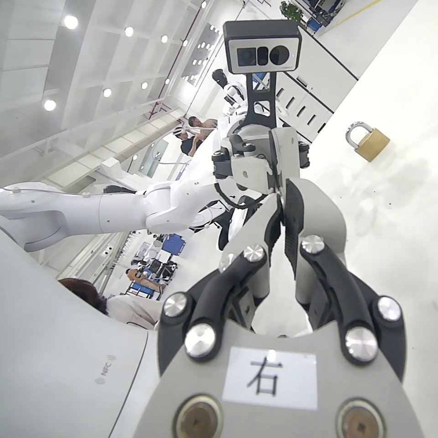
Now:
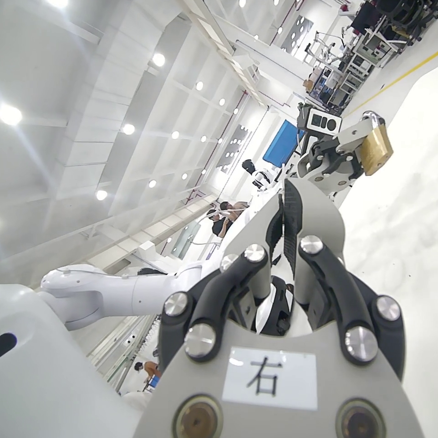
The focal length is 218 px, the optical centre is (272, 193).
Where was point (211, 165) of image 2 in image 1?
[175, 74]
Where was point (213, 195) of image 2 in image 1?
[180, 110]
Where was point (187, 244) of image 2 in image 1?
[155, 162]
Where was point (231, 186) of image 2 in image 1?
[200, 101]
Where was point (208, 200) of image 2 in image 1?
[175, 116]
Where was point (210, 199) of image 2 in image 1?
[176, 114]
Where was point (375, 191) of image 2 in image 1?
[359, 114]
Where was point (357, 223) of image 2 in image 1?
[335, 147]
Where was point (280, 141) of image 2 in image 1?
hidden
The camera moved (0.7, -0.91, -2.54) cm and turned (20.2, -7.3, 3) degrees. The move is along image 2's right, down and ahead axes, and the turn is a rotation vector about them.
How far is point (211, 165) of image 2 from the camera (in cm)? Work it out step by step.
Match in image 1: (175, 74)
Lens distortion: too large to triangulate
Depth by eye ≈ 669.7 cm
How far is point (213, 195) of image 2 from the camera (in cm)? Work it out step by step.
Match in image 1: (180, 110)
Lens distortion: small
Without the rotation = (180, 110) rotated by (-20.2, 7.3, -3) degrees = (214, 196)
Parallax in x = 214 − 213 = 1 px, too small to triangulate
Depth by eye ≈ 672.8 cm
